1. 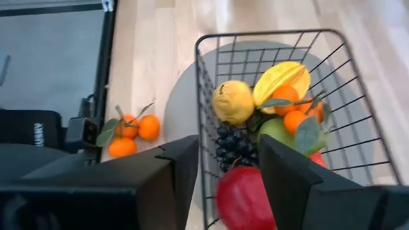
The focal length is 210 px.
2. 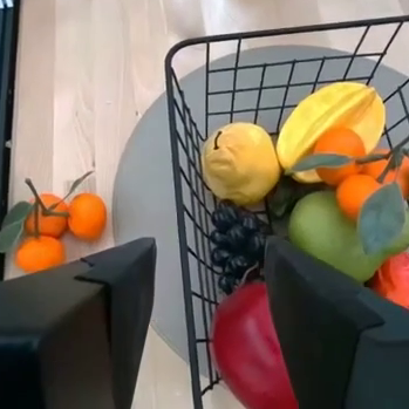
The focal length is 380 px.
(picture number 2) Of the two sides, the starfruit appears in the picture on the right.
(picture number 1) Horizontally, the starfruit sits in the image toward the right.
